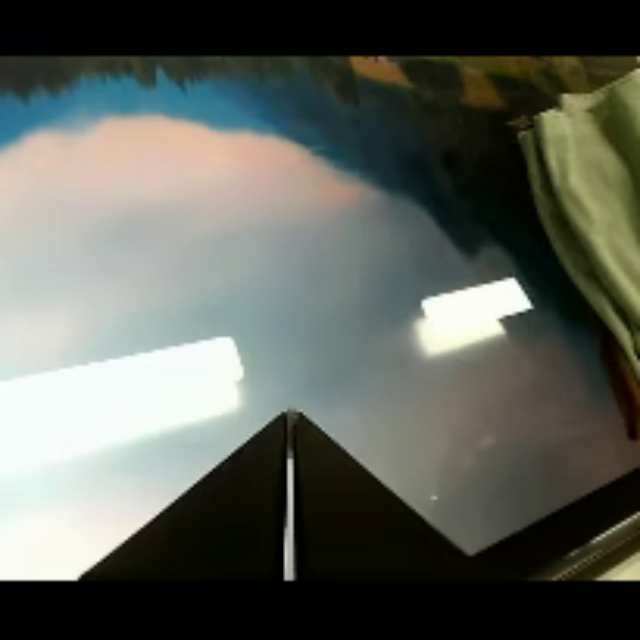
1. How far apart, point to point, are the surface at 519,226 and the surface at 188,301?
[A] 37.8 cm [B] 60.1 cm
A
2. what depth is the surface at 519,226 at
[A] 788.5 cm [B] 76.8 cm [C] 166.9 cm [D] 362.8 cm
B
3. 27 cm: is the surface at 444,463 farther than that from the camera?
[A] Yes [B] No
A
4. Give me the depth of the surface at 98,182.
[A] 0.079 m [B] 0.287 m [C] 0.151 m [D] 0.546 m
D
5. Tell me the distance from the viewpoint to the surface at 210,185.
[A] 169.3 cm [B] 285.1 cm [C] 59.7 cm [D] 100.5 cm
C
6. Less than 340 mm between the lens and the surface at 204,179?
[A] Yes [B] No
B
